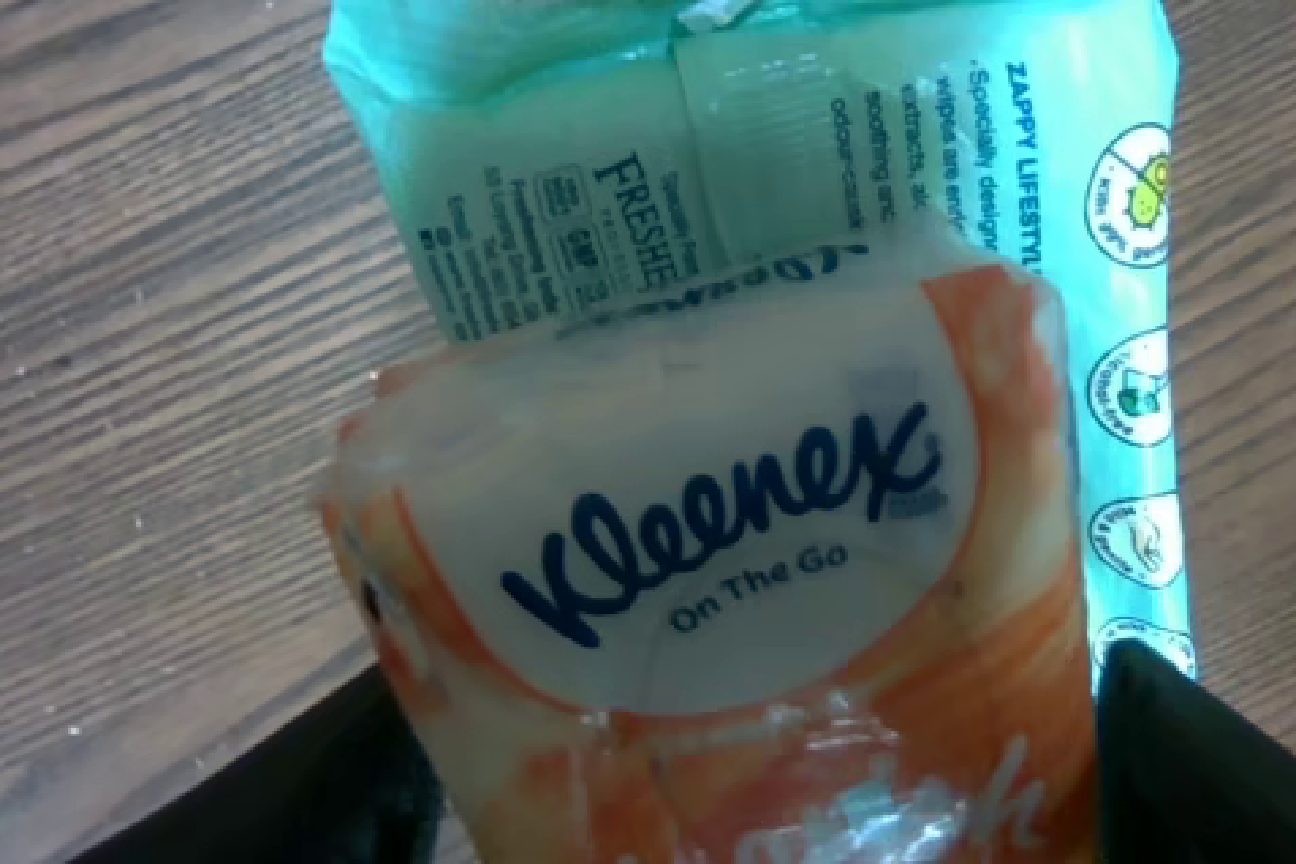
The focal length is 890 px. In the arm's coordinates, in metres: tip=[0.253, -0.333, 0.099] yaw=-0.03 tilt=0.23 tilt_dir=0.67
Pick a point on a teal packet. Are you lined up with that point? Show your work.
Teal packet: pixel (637, 134)
Where the gripper would land: (754, 689)
Gap right in the picture ≈ -0.010 m
Gap up in the picture ≈ 0.059 m
Picture right, in the arm's axes = (cos(yaw), sin(yaw)) = (cos(-0.03), sin(-0.03)) = (1.000, -0.030)
Picture up, in the arm's axes = (-sin(yaw), cos(yaw)) = (0.030, 1.000)
Move = gap right * picture right + gap up * picture up = -0.010 * (1.000, -0.030) + 0.059 * (0.030, 1.000) = (-0.008, 0.059) m
Target = tip + move = (0.253, -0.333) + (-0.008, 0.059) = (0.245, -0.274) m
Distance to move = sqrt((-0.008)^2 + 0.059^2) = 0.060 m
Lined up (within 0.02 m)? 0.060 >= 0.02, so no
